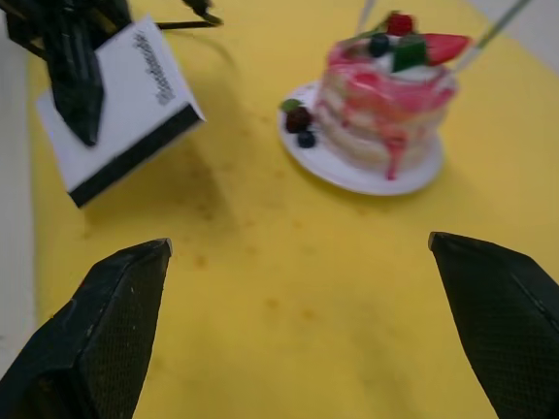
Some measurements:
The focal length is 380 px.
1. Is the point at (387, 381) out past 9 centimetres from the camera?
[a] No
[b] Yes
b
2. Which is the far one, the point at (377, 207) or the point at (361, 76)?
[a] the point at (377, 207)
[b] the point at (361, 76)
a
3. Determine whether the point at (314, 140) is positioned farther from the camera than the point at (279, 328).
[a] Yes
[b] No
a
